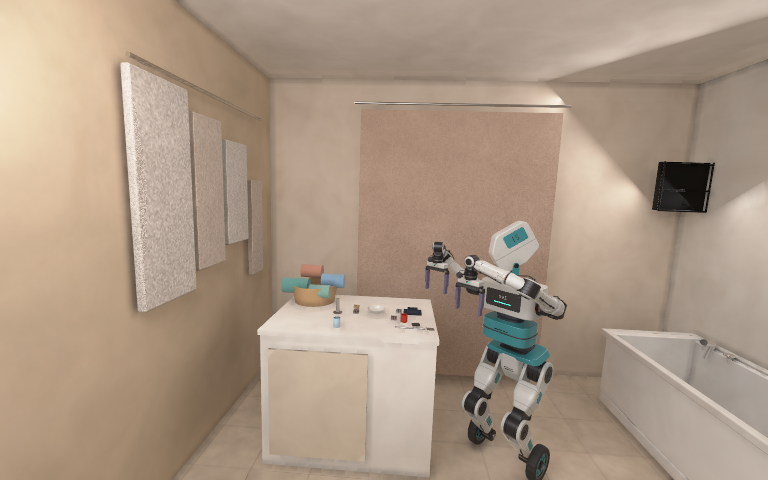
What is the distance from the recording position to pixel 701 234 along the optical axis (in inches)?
107.20

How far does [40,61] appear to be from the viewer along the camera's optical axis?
1152 millimetres

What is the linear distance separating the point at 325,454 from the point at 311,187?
6.837 ft

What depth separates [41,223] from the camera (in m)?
1.177

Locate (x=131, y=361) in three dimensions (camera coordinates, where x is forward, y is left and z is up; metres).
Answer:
(1.598, 1.178, -0.567)

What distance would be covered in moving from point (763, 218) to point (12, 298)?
12.742 ft

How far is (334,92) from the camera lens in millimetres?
2989

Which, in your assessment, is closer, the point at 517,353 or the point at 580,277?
the point at 517,353

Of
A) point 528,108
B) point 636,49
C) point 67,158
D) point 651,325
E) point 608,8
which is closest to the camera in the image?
point 67,158

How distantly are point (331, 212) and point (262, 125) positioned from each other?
3.075 feet

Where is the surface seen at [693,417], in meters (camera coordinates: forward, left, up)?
(1.915, -1.731, -0.993)

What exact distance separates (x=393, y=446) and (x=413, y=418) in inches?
8.46

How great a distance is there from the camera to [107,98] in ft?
4.636

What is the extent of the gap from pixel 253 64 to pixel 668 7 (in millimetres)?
2645

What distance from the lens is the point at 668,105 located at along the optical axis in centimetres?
283.0

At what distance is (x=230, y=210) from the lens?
2325mm

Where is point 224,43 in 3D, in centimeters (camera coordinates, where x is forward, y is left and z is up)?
(227.4, 105.9, 130.5)

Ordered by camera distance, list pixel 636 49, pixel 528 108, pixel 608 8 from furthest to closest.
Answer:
pixel 528 108, pixel 636 49, pixel 608 8

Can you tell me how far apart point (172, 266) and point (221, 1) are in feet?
4.604

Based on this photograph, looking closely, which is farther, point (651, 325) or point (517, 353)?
point (651, 325)

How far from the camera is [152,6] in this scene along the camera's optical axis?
64.38 inches

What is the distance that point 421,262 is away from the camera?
2924 mm

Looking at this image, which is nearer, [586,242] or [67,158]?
[67,158]
